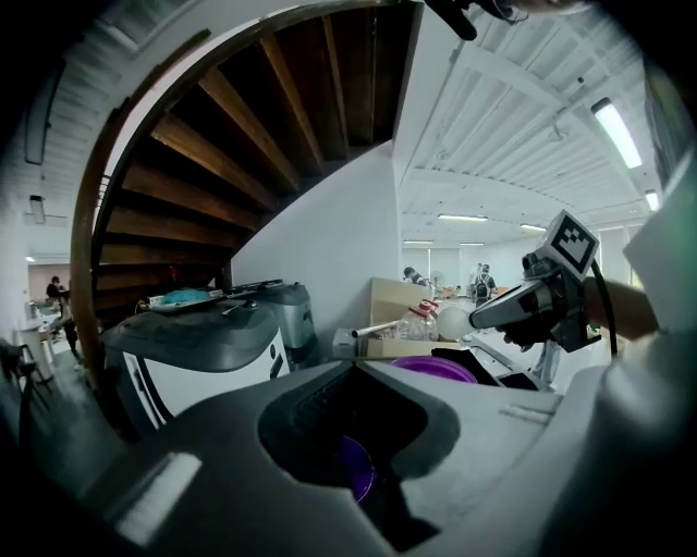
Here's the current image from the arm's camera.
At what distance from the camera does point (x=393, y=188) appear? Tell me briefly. 1.43 m or so.
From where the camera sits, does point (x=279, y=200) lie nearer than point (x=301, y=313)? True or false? false
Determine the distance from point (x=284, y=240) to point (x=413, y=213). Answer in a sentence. My estimate is 3.32 m.
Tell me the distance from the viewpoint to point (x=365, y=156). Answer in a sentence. That's 1.36 m.
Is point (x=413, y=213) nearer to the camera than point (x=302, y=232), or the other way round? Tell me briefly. Should be point (x=302, y=232).
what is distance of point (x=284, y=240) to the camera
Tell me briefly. Estimated at 1.46 m.
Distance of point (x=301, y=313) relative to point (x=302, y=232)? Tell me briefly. About 0.77 m apart.
